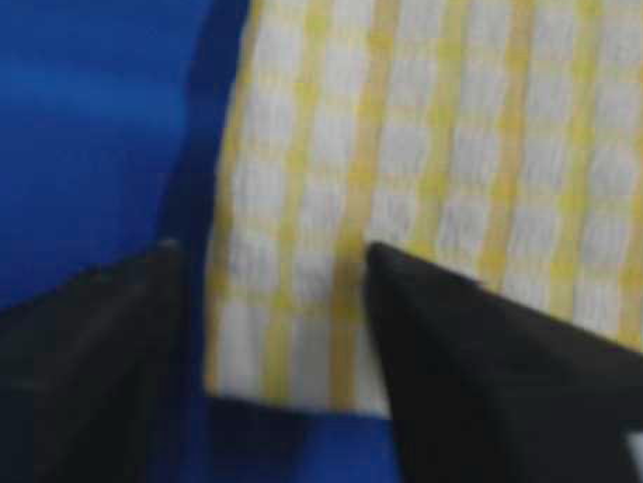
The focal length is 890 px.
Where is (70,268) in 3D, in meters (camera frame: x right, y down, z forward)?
(-0.049, 0.005, 0.173)

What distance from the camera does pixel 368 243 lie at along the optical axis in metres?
0.17

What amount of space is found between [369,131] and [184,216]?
4.0 cm

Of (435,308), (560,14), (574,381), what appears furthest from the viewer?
(560,14)

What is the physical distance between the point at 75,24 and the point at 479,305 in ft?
0.33

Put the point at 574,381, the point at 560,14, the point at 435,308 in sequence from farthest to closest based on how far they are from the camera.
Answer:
the point at 560,14
the point at 435,308
the point at 574,381

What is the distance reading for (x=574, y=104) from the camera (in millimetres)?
182

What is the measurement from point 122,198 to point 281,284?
1.42 inches

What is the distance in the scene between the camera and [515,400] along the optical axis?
0.11 m

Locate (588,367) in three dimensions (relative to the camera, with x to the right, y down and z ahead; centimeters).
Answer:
(3.0, 1.4, 10.3)

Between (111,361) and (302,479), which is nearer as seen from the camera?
(111,361)

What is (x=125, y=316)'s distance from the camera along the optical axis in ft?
0.44

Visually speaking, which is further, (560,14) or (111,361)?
(560,14)

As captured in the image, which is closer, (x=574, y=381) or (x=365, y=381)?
(x=574, y=381)

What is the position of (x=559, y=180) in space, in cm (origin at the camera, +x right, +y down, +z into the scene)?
(4.7, -1.2, 18.0)

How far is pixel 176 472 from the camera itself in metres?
0.17

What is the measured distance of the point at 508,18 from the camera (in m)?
0.18

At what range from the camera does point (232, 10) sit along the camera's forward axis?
0.18 meters

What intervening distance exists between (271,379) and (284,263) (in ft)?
0.07

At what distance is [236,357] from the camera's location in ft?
0.55

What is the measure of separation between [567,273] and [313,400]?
0.06 metres

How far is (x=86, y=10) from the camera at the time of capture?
0.574 feet

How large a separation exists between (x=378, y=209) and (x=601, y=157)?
4.6 cm
